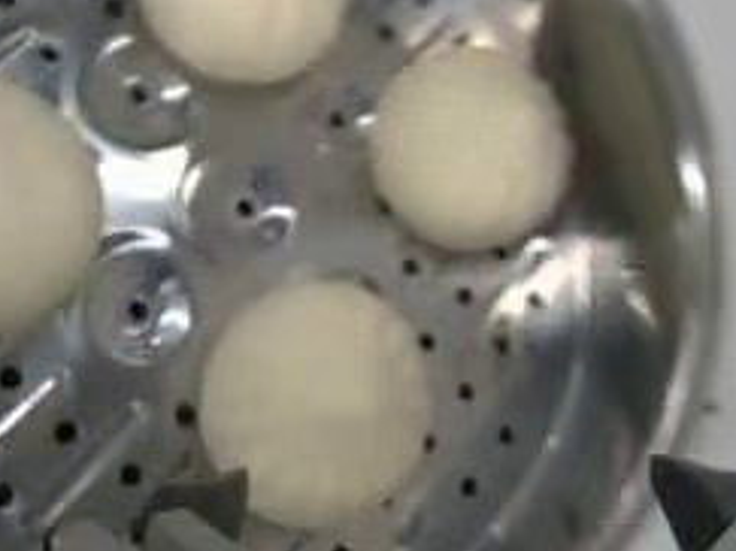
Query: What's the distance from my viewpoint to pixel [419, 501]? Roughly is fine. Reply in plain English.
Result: From where the picture was taken, pixel [419, 501] is about 35 cm away.
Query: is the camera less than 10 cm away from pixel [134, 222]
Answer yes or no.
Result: No.
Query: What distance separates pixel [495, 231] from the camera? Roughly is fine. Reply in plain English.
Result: The depth of pixel [495, 231] is 36 cm.
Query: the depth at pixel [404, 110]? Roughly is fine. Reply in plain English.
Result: In camera coordinates, pixel [404, 110] has a depth of 35 cm.
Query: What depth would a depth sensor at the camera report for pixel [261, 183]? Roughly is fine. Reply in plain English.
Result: The distance between the lens and pixel [261, 183] is 35 cm.
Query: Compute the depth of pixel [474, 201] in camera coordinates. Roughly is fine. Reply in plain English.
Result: Along the camera's viewing axis, pixel [474, 201] is 35 cm out.
